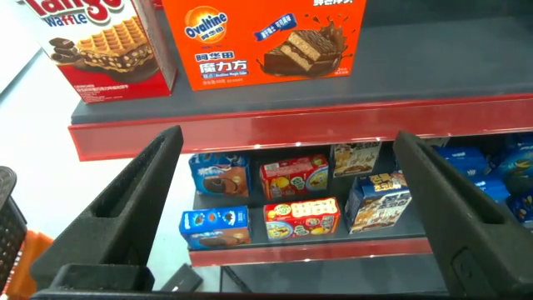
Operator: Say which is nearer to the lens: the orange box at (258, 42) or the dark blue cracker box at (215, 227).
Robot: orange box
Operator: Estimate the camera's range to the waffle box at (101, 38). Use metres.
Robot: 0.226
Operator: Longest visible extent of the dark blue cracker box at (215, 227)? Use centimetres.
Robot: 12.8
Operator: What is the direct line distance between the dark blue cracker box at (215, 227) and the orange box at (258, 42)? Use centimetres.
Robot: 36.0
